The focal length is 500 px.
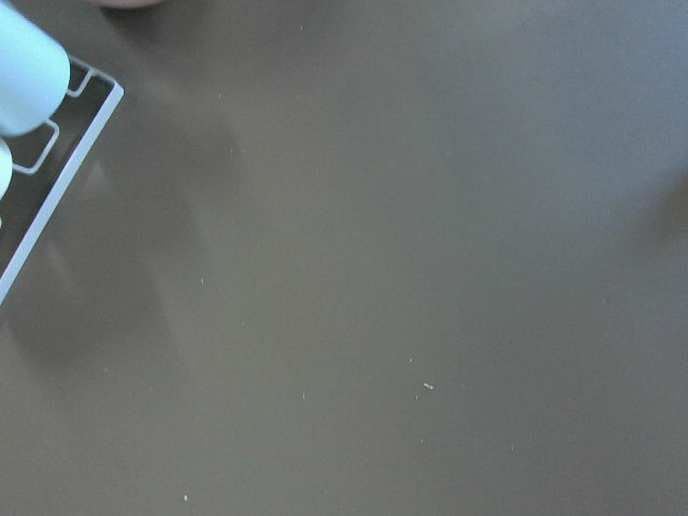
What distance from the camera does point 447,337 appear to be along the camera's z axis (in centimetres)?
34.3

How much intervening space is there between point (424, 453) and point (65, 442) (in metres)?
0.238

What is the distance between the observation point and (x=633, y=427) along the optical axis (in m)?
0.331

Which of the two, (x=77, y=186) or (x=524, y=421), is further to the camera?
(x=77, y=186)

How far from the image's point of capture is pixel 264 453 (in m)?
0.332

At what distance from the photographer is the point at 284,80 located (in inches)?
14.44

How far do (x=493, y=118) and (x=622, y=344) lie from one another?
181mm

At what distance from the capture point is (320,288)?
1.148 ft

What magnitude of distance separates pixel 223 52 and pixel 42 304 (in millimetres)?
222

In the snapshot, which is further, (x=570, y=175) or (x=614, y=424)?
(x=570, y=175)

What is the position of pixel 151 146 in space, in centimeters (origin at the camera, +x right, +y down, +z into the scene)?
(-14.0, -8.3, 36.2)

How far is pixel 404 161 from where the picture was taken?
35.8 centimetres

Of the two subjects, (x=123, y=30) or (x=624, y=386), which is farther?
(x=123, y=30)

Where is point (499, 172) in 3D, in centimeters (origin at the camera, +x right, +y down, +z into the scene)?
(11.0, -6.3, 35.6)

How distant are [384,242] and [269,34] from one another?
17.7cm

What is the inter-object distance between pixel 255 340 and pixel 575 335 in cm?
21.9

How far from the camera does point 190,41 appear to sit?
37.2cm

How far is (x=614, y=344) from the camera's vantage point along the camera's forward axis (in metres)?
0.340

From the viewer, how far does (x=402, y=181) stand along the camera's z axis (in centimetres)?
35.6

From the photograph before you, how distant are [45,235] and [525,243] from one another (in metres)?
0.338

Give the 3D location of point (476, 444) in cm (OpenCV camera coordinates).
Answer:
(8.8, 12.2, 33.2)
